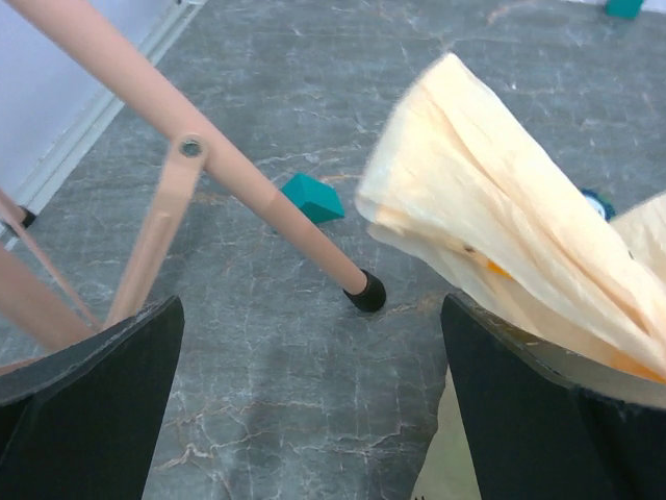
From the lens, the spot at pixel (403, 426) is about 23 centimetres away.
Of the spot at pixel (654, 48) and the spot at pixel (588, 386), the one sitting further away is the spot at pixel (654, 48).
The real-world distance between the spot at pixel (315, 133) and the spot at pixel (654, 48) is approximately 31 centimetres.
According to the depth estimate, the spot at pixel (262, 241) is 29 centimetres from the camera.
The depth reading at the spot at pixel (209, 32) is 42 centimetres.
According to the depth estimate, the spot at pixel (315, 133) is 34 centimetres from the camera.
